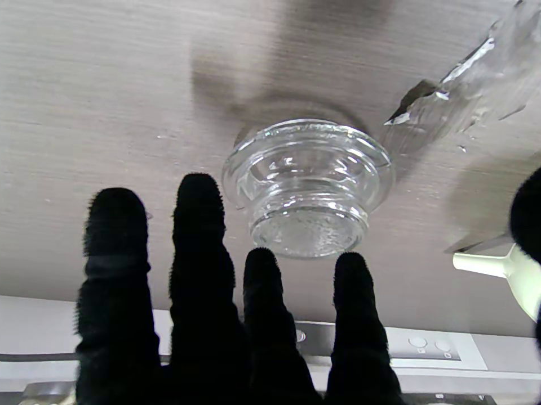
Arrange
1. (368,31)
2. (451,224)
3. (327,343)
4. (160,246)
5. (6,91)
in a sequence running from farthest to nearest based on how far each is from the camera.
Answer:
(327,343) → (160,246) → (451,224) → (6,91) → (368,31)

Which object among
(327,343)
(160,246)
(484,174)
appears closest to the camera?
(484,174)

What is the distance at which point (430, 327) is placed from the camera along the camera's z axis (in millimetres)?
479

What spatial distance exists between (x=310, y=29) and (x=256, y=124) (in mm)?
53

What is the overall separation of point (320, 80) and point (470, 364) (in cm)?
55.9

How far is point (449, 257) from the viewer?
0.285 m

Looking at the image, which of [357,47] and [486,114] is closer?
[357,47]

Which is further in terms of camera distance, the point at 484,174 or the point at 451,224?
the point at 451,224

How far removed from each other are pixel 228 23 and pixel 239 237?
17.9 centimetres

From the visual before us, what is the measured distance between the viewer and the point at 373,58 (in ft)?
0.426

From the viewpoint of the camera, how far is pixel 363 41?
124 mm

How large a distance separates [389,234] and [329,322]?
28.4cm

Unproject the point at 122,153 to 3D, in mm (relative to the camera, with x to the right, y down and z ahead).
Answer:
(-89, -29, 180)

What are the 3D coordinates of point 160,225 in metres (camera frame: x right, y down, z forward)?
(-0.091, 0.019, 0.252)

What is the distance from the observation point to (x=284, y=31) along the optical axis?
120mm

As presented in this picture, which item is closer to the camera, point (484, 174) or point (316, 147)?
point (316, 147)

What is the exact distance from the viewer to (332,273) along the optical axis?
32.6 cm

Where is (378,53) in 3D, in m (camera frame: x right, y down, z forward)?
(0.044, -0.062, 0.128)

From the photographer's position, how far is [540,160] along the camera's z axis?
7.02 inches

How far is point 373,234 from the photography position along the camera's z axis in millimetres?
253

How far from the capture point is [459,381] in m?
0.476

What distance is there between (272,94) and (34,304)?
20.45 inches

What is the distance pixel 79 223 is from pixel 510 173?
31.4cm
